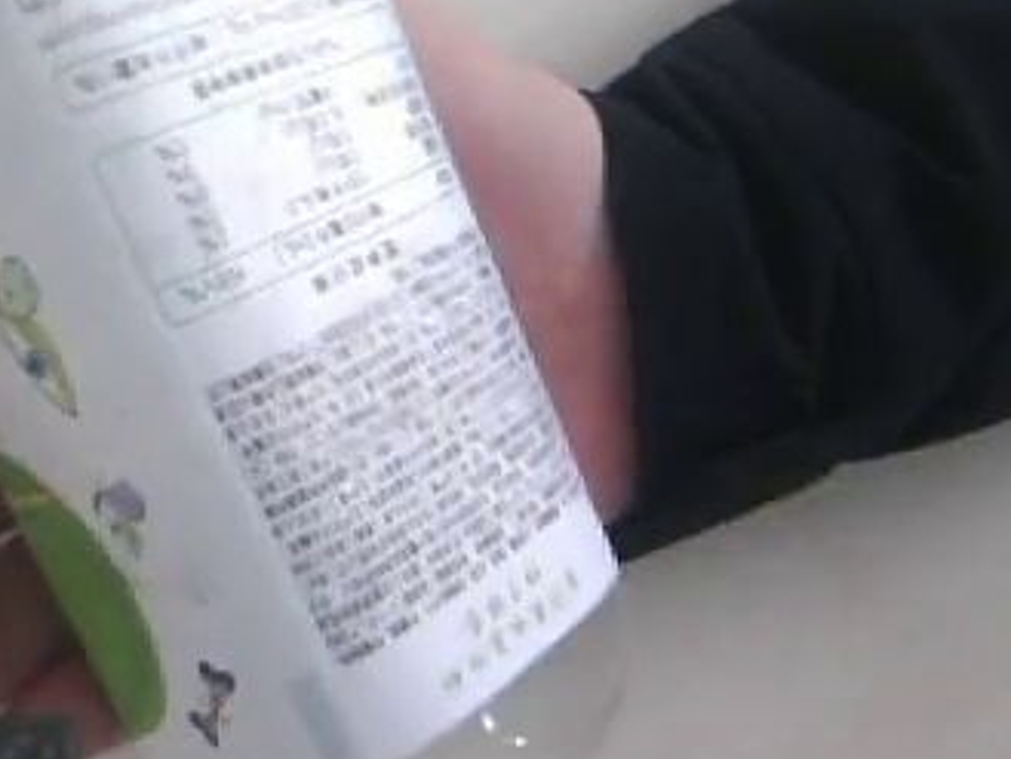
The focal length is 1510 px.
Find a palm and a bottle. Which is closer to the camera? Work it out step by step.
Palm: pixel (520, 225), depth ≈ 21.8 cm
Bottle: pixel (213, 287), depth ≈ 15.0 cm
Comparison: 15.0 < 21.8
Closer to the camera: bottle
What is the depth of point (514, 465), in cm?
17.1
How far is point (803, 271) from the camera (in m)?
0.241
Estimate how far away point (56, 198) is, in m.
0.145
